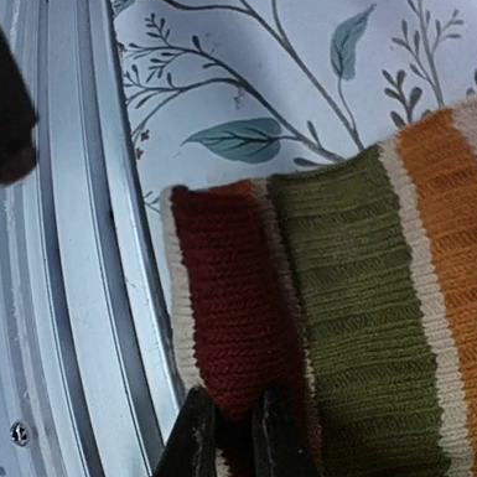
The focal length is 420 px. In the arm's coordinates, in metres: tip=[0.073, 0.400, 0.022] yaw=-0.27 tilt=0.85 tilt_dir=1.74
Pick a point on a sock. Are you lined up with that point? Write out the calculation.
Sock: pixel (424, 285)
Where the gripper would land if lowered vertically: (235, 402)
Error right in the image: about 0.046 m
Error up in the image: about 0.025 m
Image right, in the arm's axes = (cos(yaw), sin(yaw)) = (cos(-0.27), sin(-0.27)) = (0.964, -0.267)
Image up, in the arm's axes = (-sin(yaw), cos(yaw)) = (0.267, 0.964)
Move = error right * image right + error up * image up = 0.046 * (0.964, -0.267) + 0.025 * (0.267, 0.964) = (0.051, 0.012) m
Target = tip + move = (0.073, 0.400) + (0.051, 0.012) = (0.124, 0.412) m
Length of the move = sqrt(0.051^2 + 0.012^2) = 0.052 m
Lined up (within 0.02 m)? 0.052 >= 0.02, so no
